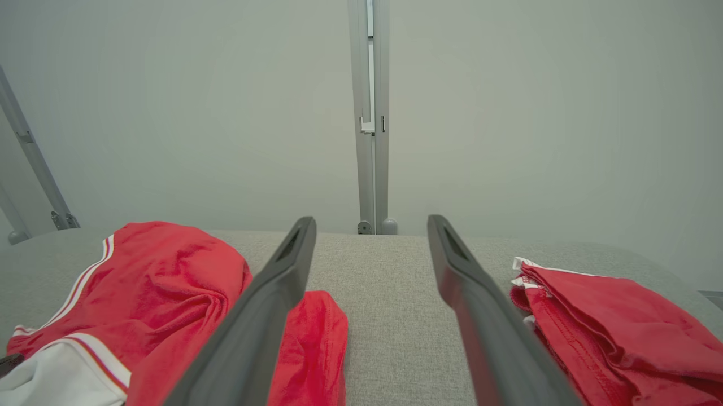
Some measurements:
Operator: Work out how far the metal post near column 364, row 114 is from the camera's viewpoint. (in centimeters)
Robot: 62.6
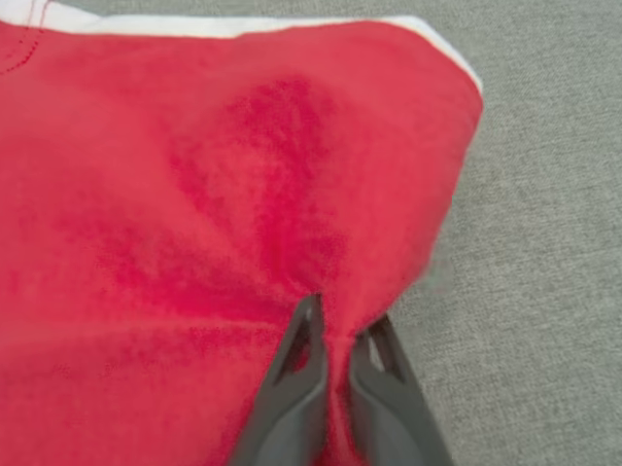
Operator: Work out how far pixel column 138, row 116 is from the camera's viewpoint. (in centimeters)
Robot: 16.4
